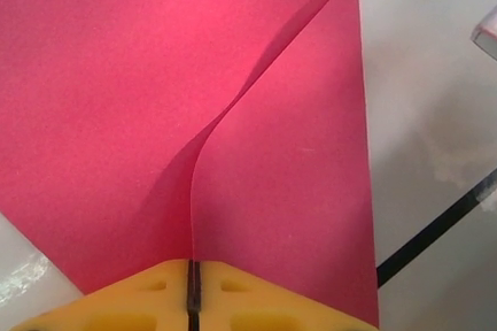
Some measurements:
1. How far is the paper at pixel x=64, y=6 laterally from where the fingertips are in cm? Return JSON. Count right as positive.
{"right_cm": -2.9}
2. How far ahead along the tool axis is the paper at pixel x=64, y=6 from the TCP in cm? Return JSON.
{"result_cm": 3.3}
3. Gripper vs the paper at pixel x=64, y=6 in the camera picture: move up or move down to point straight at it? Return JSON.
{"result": "up"}
